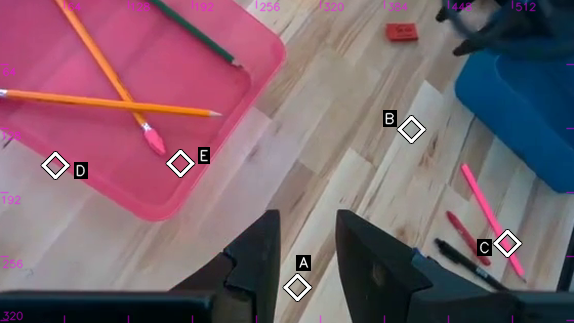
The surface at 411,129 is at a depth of 16.1 inches.
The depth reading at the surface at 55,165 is 10.8 inches.
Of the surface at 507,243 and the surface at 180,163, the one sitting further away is the surface at 507,243.
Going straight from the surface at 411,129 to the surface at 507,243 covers 7.9 inches.
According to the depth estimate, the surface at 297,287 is 12.9 inches from the camera.
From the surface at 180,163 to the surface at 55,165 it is 4.0 inches.
